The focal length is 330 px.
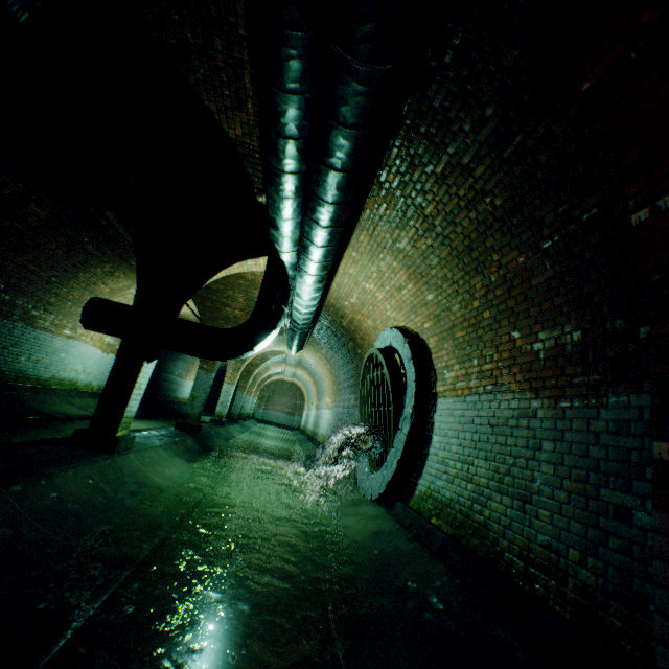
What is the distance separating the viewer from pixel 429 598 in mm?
3113

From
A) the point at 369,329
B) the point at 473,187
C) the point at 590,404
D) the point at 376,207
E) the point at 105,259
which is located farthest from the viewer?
the point at 105,259

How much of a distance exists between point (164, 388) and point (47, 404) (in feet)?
36.7

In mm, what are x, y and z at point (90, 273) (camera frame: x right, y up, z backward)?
(-7360, 1844, -10086)

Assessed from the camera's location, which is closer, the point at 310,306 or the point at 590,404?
the point at 590,404

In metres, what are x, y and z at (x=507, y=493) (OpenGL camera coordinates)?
(1.65, -1.52, -3.20)

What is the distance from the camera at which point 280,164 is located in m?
3.76

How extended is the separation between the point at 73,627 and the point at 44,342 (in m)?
10.8

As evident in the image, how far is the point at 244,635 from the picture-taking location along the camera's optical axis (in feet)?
8.16

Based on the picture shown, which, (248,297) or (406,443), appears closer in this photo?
(406,443)

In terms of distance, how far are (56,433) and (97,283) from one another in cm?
503

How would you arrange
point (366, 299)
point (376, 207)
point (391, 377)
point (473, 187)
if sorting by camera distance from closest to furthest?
point (473, 187) → point (376, 207) → point (391, 377) → point (366, 299)

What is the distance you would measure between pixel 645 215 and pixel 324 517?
5.57 metres

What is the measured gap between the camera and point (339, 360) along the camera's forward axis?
13.1 metres

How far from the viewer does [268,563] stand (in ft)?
12.2

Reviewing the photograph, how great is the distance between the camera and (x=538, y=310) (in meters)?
3.29

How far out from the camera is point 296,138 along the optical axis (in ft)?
11.1

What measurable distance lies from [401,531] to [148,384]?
17.7 meters

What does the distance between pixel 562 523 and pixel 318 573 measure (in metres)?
2.40

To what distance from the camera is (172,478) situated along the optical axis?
5.58 metres

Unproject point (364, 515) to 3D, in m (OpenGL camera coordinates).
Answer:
(0.50, -3.03, -5.59)

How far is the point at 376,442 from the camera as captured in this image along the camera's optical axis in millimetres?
6883

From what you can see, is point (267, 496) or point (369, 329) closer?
point (267, 496)
